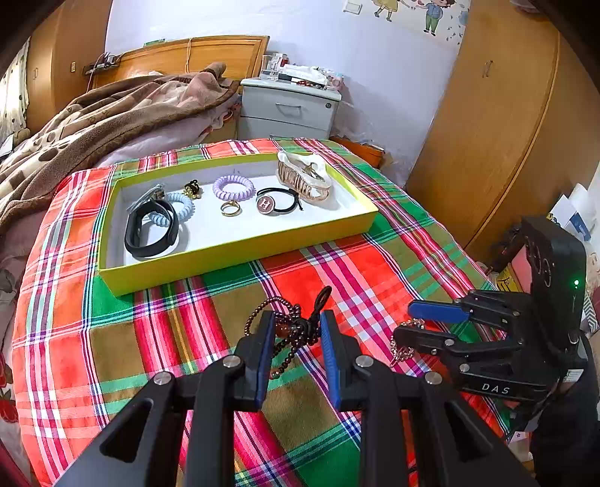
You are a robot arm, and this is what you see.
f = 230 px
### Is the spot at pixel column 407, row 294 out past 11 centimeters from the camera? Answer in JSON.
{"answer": true}

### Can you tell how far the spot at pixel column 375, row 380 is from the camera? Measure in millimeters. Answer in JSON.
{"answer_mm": 67}

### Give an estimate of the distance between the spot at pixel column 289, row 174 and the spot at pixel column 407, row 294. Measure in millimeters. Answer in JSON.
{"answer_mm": 196}

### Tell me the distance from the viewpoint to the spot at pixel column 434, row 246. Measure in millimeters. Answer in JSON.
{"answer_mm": 280}

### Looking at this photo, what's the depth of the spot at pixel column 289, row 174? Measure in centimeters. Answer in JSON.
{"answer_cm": 28}

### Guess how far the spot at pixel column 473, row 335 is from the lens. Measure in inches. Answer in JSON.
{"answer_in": 7}

